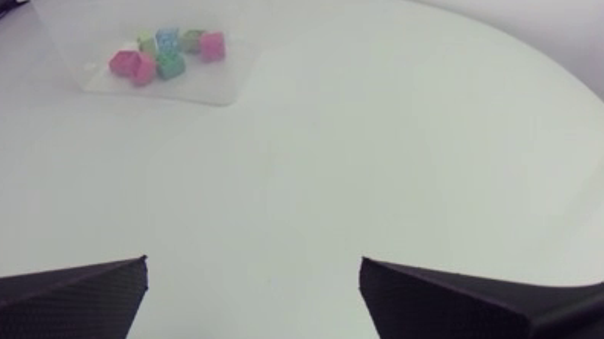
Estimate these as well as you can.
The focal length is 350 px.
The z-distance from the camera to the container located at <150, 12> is 0.292 meters.
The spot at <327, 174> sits 0.323 meters from the camera.
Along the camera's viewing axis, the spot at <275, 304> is 0.244 meters out.
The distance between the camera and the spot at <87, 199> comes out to 0.290 meters.
